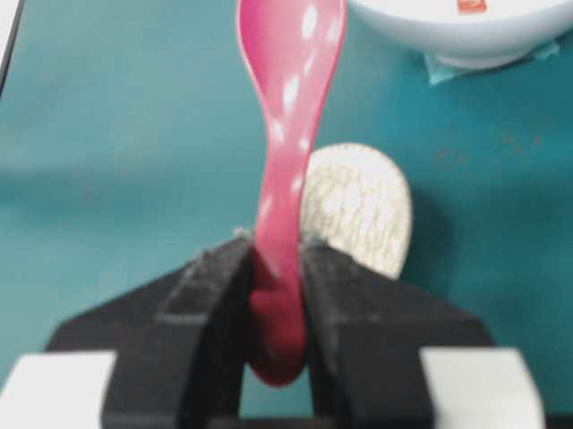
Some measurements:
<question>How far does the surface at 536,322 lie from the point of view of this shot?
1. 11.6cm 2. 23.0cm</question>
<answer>2. 23.0cm</answer>
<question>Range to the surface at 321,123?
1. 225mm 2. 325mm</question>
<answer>2. 325mm</answer>
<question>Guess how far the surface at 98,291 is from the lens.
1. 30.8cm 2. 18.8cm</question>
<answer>1. 30.8cm</answer>
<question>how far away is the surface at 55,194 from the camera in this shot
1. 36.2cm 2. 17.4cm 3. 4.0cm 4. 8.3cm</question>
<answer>1. 36.2cm</answer>
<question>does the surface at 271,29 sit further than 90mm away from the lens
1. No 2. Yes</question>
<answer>2. Yes</answer>
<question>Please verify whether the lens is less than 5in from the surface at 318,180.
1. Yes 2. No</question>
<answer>2. No</answer>
